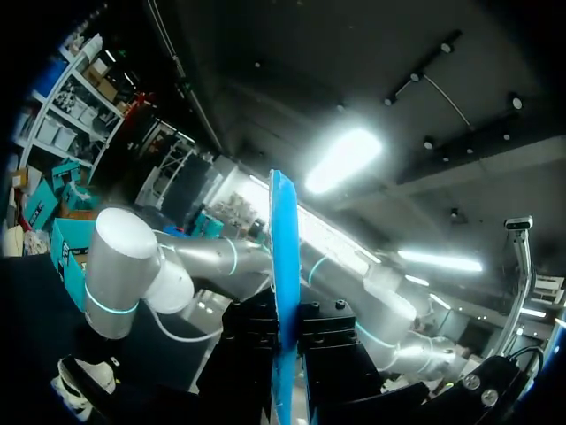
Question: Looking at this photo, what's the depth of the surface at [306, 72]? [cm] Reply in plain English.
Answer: The image puts the surface at [306, 72] at a depth of 200 centimetres.

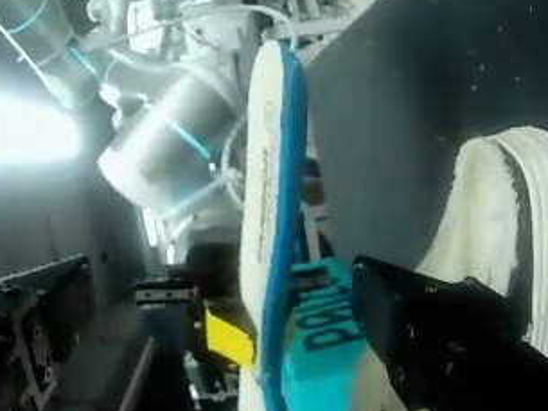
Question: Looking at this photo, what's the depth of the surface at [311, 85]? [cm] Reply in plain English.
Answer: The image puts the surface at [311, 85] at a depth of 69 centimetres.

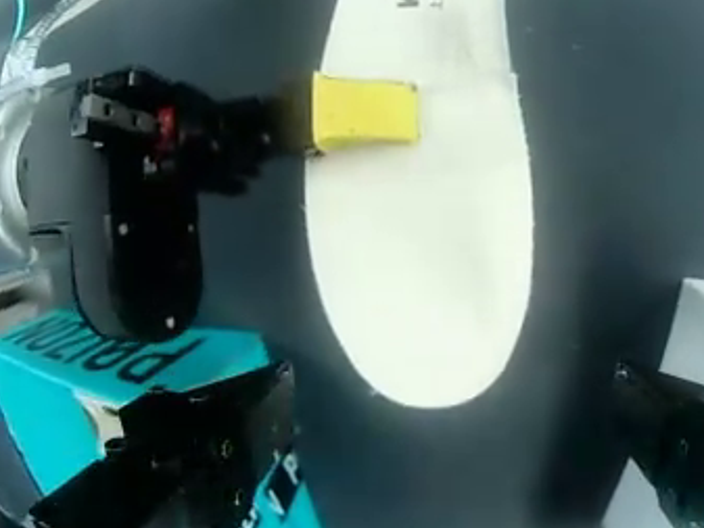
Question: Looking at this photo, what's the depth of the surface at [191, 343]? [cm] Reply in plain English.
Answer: The image puts the surface at [191, 343] at a depth of 42 centimetres.

